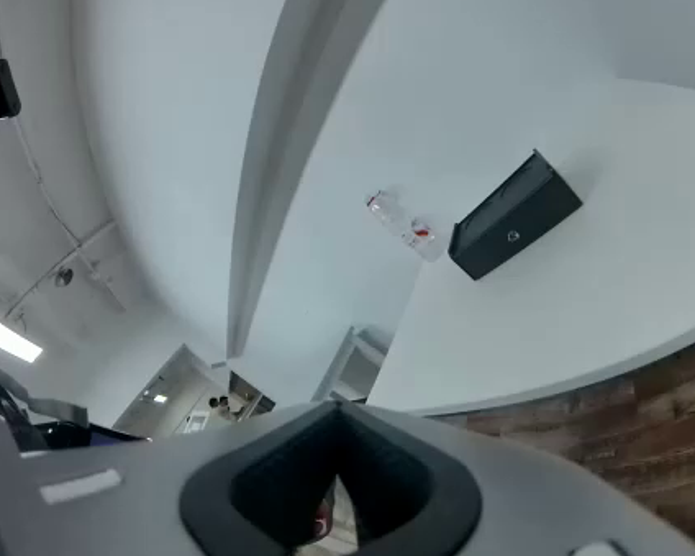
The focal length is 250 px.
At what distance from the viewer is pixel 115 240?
213.5 cm

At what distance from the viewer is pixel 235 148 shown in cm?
72.4

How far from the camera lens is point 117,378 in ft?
8.654

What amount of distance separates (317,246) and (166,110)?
33.76 inches

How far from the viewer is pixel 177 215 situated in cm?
119.5

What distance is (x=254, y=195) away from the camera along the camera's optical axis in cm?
97.5

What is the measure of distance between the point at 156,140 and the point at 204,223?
0.463m

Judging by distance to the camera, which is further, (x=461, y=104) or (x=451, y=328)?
(x=461, y=104)

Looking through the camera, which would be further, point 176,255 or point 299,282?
point 176,255

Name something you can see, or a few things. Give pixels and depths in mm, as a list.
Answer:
- bottle (404,223): 771 mm
- box (515,217): 355 mm

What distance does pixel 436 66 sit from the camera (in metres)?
0.481

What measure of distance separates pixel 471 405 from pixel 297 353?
186.6 cm

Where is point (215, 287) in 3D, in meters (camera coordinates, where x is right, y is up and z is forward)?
(-0.897, -0.064, 1.557)

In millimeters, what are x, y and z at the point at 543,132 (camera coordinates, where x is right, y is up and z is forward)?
(479, 358, 467)

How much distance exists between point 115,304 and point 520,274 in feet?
14.724

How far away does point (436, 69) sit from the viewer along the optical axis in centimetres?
48.7

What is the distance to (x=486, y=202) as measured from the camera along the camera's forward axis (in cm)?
47.6

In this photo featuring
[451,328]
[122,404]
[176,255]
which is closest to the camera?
[451,328]
